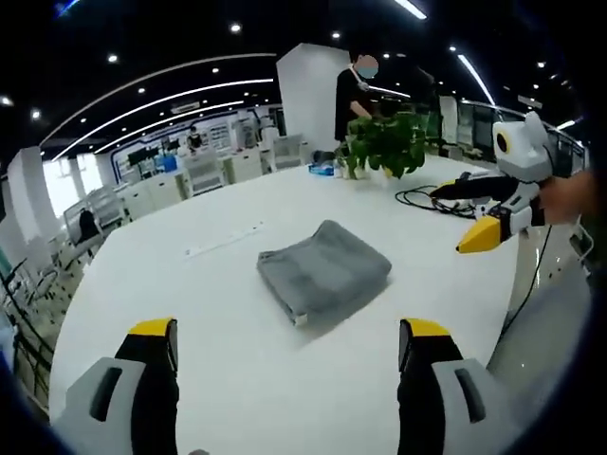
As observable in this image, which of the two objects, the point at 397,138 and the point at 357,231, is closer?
the point at 357,231

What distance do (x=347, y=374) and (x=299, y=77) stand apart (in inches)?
152.36

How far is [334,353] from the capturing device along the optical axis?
0.224 m

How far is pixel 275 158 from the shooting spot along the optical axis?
2827 mm

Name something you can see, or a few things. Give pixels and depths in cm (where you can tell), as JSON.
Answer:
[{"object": "grey towel", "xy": [323, 271], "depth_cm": 32.0}, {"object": "potted green plant", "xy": [384, 142], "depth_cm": 61.9}, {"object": "power strip", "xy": [226, 242], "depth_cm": 51.1}, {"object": "person", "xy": [349, 90]}, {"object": "white table", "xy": [190, 294], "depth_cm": 34.4}]

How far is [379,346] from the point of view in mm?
220

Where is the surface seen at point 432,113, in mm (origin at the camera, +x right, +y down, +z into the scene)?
(1239, -1109, 1316)

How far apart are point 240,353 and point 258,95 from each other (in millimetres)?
7082

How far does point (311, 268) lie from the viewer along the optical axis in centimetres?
33.1

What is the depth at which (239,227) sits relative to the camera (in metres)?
0.578

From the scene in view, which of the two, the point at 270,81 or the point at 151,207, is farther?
the point at 270,81

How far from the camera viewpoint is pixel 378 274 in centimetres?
30.8

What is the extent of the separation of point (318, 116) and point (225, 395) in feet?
11.051

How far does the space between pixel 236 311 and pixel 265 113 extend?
6320 millimetres

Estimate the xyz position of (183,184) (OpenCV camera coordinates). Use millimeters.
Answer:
(-1671, -701, 2528)

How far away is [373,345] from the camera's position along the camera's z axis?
0.732 feet

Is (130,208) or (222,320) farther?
(130,208)

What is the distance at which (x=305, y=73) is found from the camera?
2.625 metres
